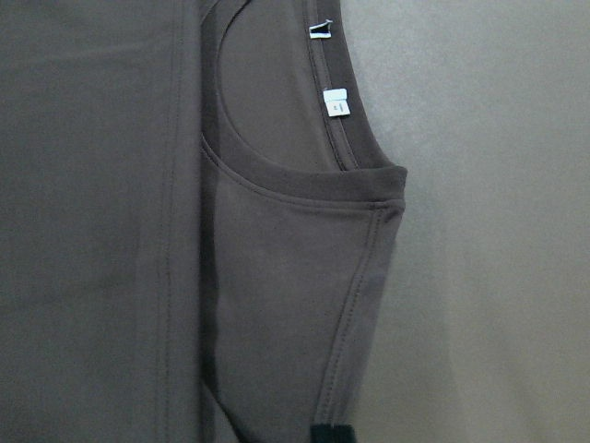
Find the distance between the surface at <312, 214> and the camera. (Unit: centimetres) Just the number.
Answer: 22.6
What's the range from the camera to the surface at <411, 159>? (Unit: centimetres) Just the number.
Answer: 24.0
From where this photo was taken, how far away is the surface at <184, 102>? (Unit: centimetres) Just the number.
Answer: 25.9
Looking at this photo, what's the depth of the surface at <218, 386>? (Unit: centimetres) Just the number.
Answer: 19.8
